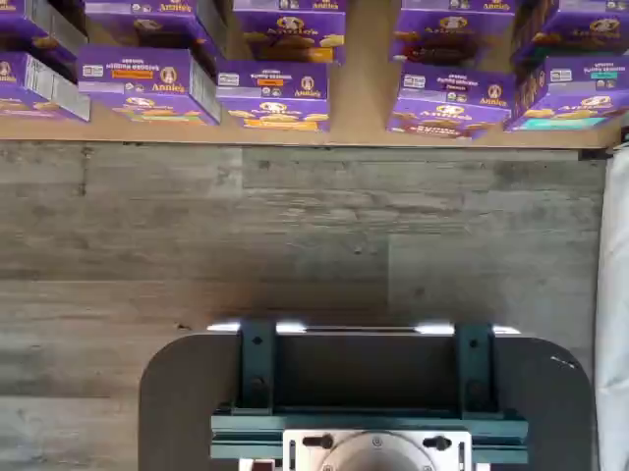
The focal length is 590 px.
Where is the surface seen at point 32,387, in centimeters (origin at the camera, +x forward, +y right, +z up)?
(100.9, -49.0, -23.8)

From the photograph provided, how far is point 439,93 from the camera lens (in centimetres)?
71.6

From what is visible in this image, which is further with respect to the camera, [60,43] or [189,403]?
[60,43]

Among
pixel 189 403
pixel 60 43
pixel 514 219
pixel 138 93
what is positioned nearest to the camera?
pixel 189 403

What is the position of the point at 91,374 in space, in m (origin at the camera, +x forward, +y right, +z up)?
(1.005, -0.389, -0.216)

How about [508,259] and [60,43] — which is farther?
[508,259]

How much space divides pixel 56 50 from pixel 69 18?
68mm

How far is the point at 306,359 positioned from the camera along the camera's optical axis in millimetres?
662

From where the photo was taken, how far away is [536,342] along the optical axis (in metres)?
0.650

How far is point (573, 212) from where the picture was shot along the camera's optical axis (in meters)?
0.975

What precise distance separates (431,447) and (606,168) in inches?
24.27

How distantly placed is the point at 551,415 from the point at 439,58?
1.694ft

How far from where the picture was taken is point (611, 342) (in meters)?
0.954

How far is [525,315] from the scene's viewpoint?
0.980 metres

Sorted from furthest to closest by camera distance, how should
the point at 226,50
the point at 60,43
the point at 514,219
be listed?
the point at 514,219 → the point at 226,50 → the point at 60,43

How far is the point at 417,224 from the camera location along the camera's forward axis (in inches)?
38.78

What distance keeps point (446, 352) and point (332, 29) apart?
17.14 inches

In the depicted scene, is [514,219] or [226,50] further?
[514,219]

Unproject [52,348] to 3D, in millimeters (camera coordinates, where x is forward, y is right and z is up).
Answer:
(1007, -456, -173)

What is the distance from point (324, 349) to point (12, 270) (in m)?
0.634

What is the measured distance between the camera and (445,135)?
2.937ft

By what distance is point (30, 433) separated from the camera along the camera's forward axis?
101.0 cm

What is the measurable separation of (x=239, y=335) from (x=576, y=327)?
1.994 ft
